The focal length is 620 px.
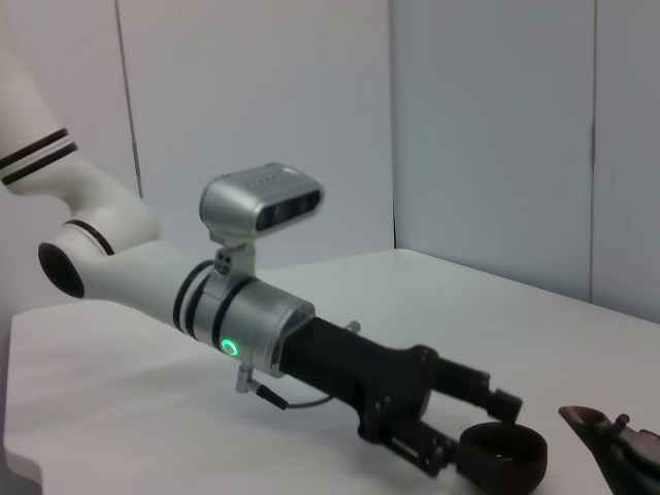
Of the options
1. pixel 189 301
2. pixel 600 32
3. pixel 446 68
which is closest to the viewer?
pixel 189 301

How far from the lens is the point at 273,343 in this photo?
0.408 m

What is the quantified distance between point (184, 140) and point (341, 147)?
0.245 meters

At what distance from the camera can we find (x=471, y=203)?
0.880m

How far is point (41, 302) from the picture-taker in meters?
0.810

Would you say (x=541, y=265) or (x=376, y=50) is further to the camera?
(x=376, y=50)

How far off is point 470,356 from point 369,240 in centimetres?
46.1

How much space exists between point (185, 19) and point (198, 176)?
0.207 metres

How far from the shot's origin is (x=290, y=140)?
92.7 cm

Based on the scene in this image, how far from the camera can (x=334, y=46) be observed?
93.1 cm

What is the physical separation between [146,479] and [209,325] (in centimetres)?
10.6

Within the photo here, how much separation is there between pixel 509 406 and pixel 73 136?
0.642 m

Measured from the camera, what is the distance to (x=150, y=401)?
0.526 meters

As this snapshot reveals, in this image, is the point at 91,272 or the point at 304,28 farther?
the point at 304,28

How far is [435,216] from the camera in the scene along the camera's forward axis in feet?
3.138

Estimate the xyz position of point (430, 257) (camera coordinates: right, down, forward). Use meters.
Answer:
(0.147, 0.013, 0.979)

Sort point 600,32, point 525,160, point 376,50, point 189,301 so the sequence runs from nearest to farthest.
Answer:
point 189,301
point 600,32
point 525,160
point 376,50

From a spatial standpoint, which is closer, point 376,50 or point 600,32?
point 600,32

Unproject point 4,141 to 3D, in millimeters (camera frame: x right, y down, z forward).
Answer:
(-228, -74, 433)

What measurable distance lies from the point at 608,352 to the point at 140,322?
50.5 centimetres

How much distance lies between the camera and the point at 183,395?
0.534 meters

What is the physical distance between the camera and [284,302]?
16.61 inches

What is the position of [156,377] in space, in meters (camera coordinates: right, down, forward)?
(-0.165, 0.118, 0.575)
